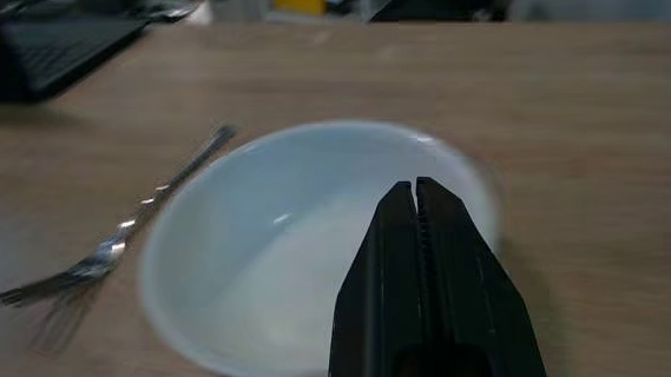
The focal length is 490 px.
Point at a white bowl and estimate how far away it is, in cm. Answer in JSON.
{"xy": [249, 252], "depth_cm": 25.2}
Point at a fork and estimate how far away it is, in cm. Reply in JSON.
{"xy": [73, 285], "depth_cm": 26.5}
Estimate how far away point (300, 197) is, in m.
0.271
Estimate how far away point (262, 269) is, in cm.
24.9
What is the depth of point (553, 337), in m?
0.213
